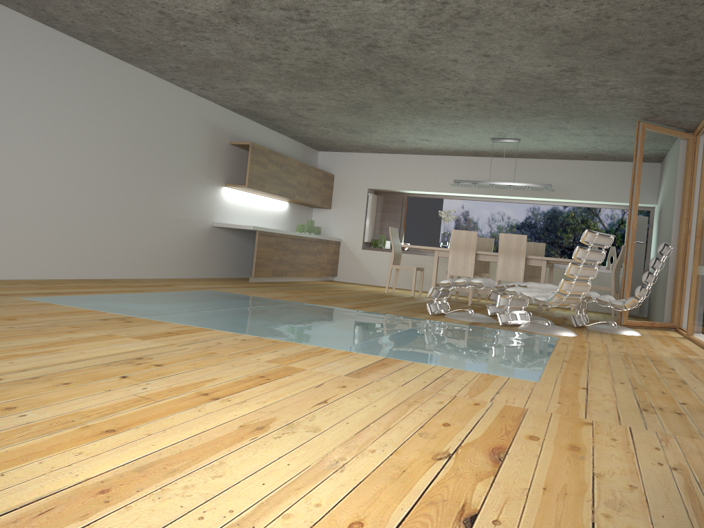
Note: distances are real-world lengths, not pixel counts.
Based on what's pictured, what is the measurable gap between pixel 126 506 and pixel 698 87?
6.23 metres

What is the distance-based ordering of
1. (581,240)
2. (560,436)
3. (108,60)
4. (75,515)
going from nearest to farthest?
(75,515) → (560,436) → (581,240) → (108,60)

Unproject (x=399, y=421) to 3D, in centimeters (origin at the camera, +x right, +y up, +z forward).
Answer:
(16, -61, 211)

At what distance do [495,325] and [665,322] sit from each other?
112 inches

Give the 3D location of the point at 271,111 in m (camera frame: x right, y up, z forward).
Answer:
(-1.14, 1.91, 8.63)

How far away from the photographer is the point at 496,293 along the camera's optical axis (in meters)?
6.89

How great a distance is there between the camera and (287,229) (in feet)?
35.6

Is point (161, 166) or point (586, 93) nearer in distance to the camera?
point (586, 93)

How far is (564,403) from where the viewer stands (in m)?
2.68

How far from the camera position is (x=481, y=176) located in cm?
1063

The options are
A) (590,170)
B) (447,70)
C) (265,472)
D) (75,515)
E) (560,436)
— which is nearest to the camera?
(75,515)

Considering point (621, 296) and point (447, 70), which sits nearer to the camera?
point (447, 70)

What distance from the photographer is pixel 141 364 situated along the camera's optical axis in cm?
263

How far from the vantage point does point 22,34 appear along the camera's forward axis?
18.4 feet

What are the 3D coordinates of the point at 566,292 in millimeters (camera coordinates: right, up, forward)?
(1931, -421, 5478)

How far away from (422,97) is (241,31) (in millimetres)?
2447

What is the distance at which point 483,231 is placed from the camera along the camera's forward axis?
11.0 m

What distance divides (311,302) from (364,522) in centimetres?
519

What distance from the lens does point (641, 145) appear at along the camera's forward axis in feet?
23.3

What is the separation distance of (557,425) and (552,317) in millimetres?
5700

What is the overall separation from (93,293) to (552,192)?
758cm

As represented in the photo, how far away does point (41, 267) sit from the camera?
6036 mm

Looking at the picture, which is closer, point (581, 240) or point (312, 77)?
point (581, 240)
